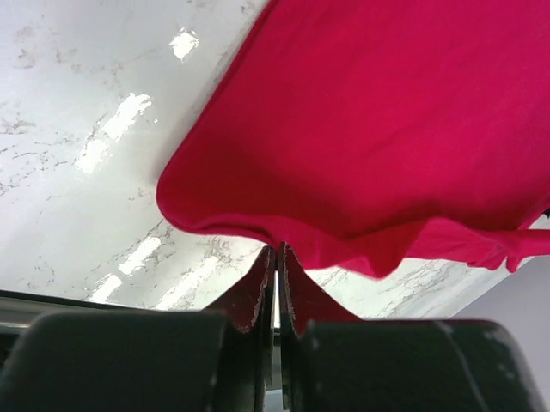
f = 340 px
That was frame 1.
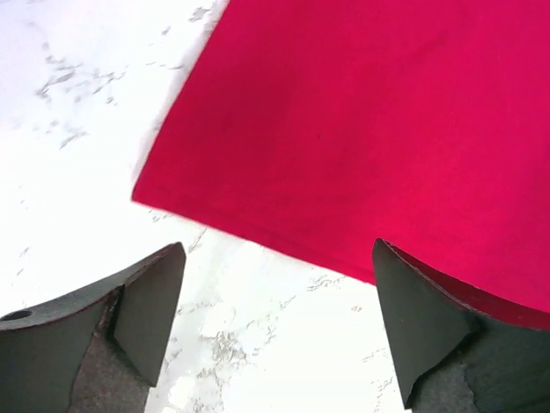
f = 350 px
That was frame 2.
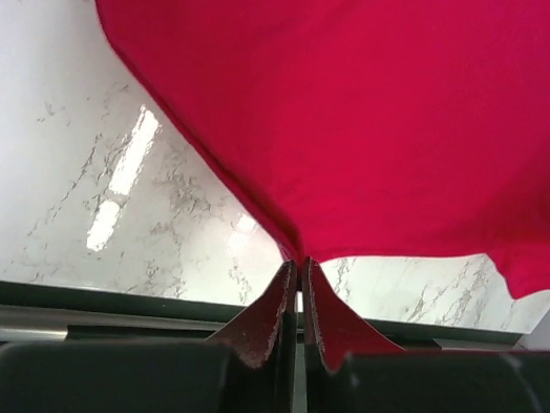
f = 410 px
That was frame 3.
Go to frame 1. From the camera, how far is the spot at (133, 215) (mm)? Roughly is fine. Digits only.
198
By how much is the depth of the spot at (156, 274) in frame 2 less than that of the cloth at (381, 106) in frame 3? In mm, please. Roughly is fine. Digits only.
174
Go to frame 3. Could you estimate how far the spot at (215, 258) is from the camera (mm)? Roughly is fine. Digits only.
289
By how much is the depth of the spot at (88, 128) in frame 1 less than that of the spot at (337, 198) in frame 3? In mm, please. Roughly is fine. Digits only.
159
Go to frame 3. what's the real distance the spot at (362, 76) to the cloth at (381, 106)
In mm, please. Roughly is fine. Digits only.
31
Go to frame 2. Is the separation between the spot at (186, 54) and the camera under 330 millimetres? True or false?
true
